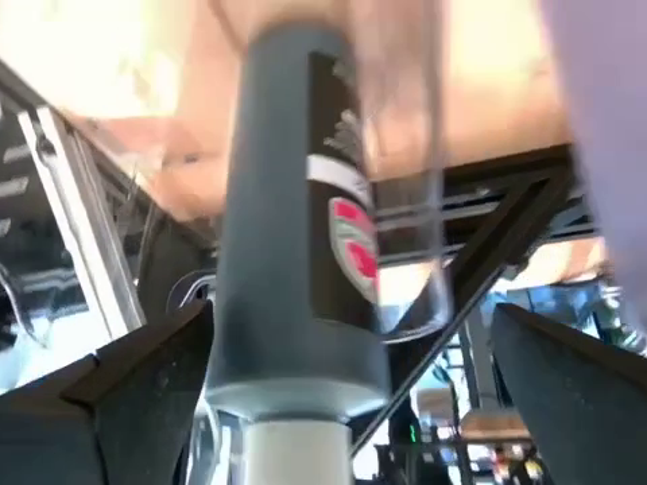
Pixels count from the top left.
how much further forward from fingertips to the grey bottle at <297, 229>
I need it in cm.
1.8
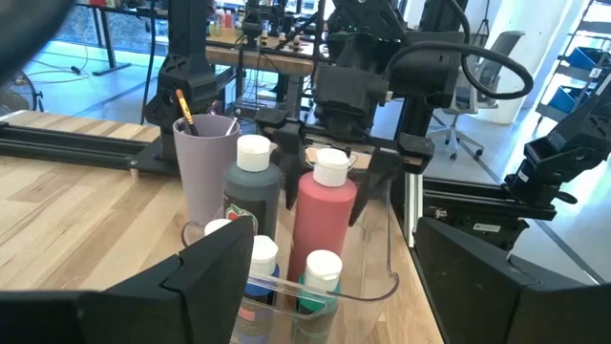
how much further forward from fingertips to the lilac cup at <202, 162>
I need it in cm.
23.7
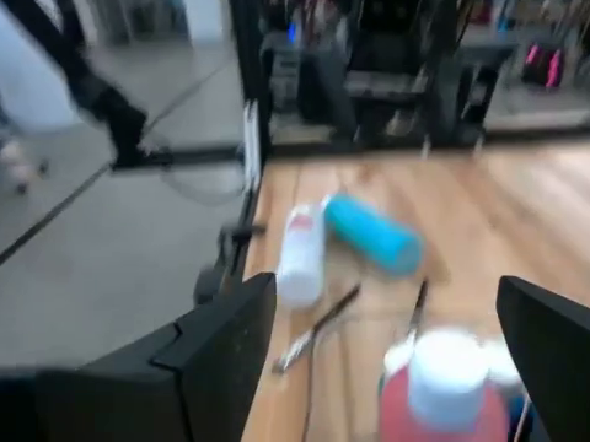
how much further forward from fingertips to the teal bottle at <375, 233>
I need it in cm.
34.2
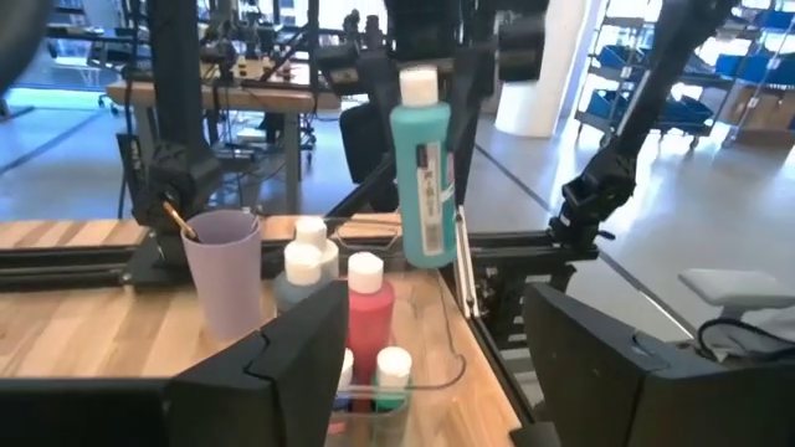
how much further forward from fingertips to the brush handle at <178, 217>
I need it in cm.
32.4
